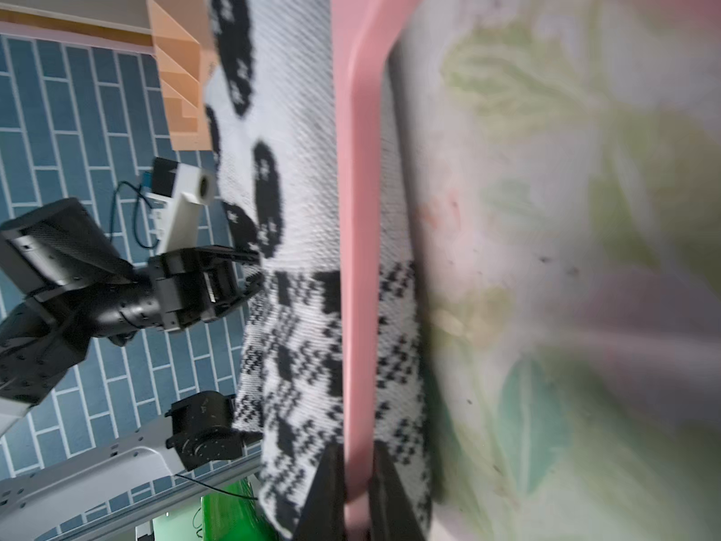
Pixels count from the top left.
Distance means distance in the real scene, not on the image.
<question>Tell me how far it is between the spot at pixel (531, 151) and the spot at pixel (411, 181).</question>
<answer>5.7 cm.</answer>
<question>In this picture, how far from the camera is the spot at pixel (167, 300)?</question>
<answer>25.4 cm.</answer>
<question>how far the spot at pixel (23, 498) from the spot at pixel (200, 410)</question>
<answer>18.5 cm.</answer>
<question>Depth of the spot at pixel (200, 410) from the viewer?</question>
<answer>38.7 cm.</answer>
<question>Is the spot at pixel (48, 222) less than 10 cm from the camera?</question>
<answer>No.</answer>
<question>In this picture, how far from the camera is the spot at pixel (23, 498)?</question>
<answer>30.7 cm.</answer>
